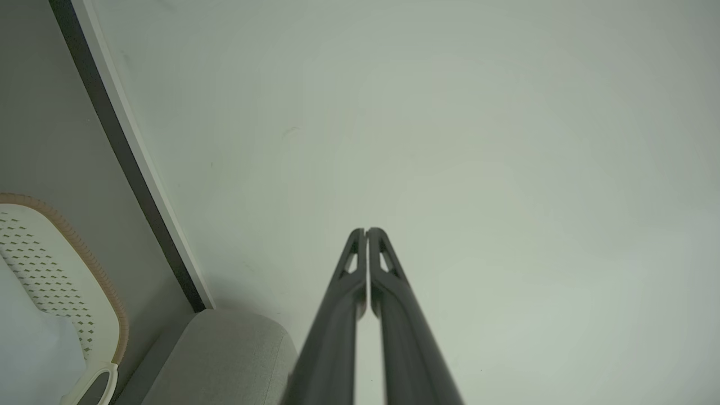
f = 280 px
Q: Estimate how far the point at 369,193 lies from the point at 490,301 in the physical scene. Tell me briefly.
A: Roughly 50 cm in a straight line.
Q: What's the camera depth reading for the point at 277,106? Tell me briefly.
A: 51 cm, roughly.
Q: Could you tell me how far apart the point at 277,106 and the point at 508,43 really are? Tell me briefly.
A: approx 42 cm
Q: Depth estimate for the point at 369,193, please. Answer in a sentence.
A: It's roughly 61 cm from the lens.
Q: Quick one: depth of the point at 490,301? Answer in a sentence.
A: It's 79 cm away.
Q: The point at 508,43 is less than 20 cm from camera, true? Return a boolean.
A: False
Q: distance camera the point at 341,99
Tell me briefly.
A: Estimated at 51 cm.
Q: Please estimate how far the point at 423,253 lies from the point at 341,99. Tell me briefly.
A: Around 42 cm, point to point.
